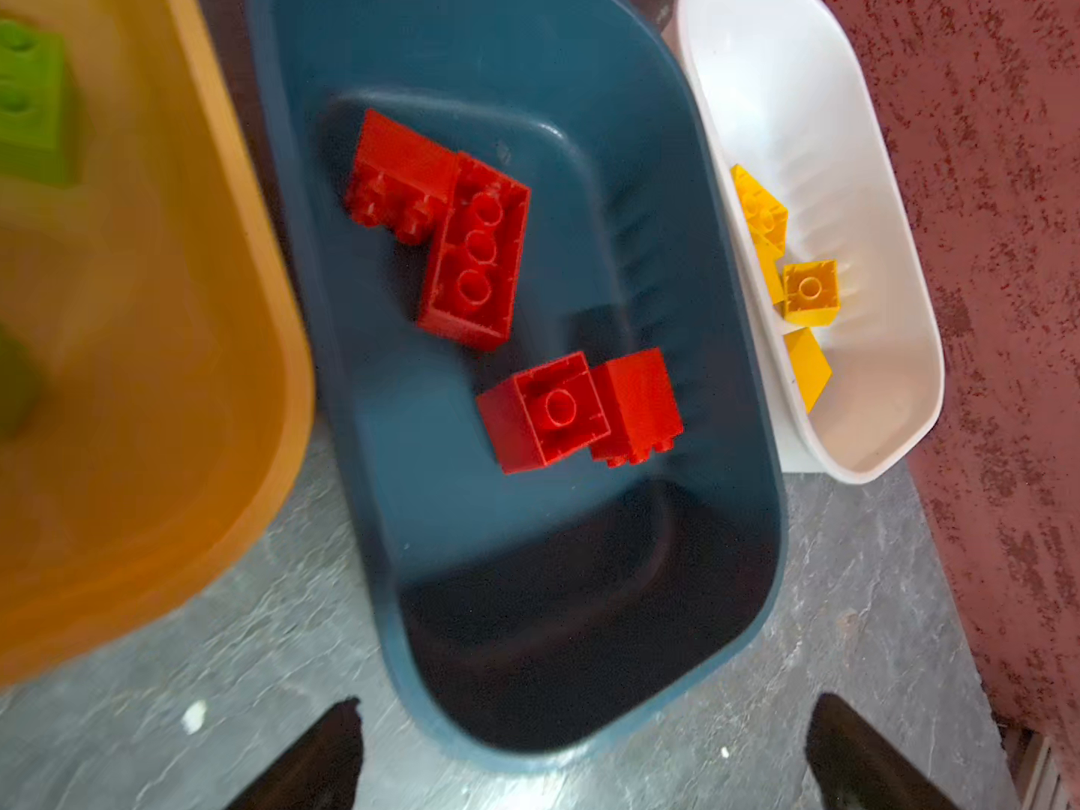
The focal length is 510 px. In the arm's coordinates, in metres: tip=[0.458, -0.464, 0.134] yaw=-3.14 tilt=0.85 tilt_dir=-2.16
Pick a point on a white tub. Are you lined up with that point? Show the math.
White tub: pixel (764, 52)
Going straight down, the gripper lands at: (422, 645)
Error right in the picture ≈ 0.175 m
Error up in the picture ≈ 0.308 m
Picture right, in the arm's axes = (cos(yaw), sin(yaw)) = (cos(-3.14), sin(-3.14)) = (-1.000, -0.002)
Picture up, in the arm's axes = (-sin(yaw), cos(yaw)) = (0.002, -1.000)
Move = error right · picture right + error up · picture up = 0.175 · (-1.000, -0.002) + 0.308 · (0.002, -1.000) = (-0.174, -0.308) m
Goal = tip + move = (0.458, -0.464) + (-0.174, -0.308) = (0.284, -0.772) m
Length of the move = √((-0.174)² + (-0.308)²) = 0.354 m
Lined up (within 0.02 m)? 0.354 ≥ 0.02, so no
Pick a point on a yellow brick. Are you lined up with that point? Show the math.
Yellow brick: pixel (809, 361)
Going straight down, the gripper lands at: (422, 645)
Error right in the picture ≈ 0.204 m
Error up in the picture ≈ 0.131 m
Picture right, in the arm's axes = (cos(yaw), sin(yaw)) = (cos(-3.14), sin(-3.14)) = (-1.000, -0.002)
Picture up, in the arm's axes = (-sin(yaw), cos(yaw)) = (0.002, -1.000)
Move = error right · picture right + error up · picture up = 0.204 · (-1.000, -0.002) + 0.131 · (0.002, -1.000) = (-0.204, -0.131) m
Goal = tip + move = (0.458, -0.464) + (-0.204, -0.131) = (0.254, -0.595) m
Length of the move = √((-0.204)² + (-0.131)²) = 0.242 m
Lined up (within 0.02 m)? 0.242 ≥ 0.02, so no
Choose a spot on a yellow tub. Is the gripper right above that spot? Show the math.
Yellow tub: pixel (49, 536)
Going straight down, the gripper lands at: (422, 645)
Error right in the picture ≈ -0.102 m
Error up in the picture ≈ 0.034 m
Picture right, in the arm's axes = (cos(yaw), sin(yaw)) = (cos(-3.14), sin(-3.14)) = (-1.000, -0.002)
Picture up, in the arm's axes = (-sin(yaw), cos(yaw)) = (0.002, -1.000)
Move = error right · picture right + error up · picture up = -0.102 · (-1.000, -0.002) + 0.034 · (0.002, -1.000) = (0.102, -0.034) m
Goal = tip + move = (0.458, -0.464) + (0.102, -0.034) = (0.560, -0.498) m
Length of the move = √(0.102² + (-0.034)²) = 0.108 m
Lined up (within 0.02 m)? 0.108 ≥ 0.02, so no
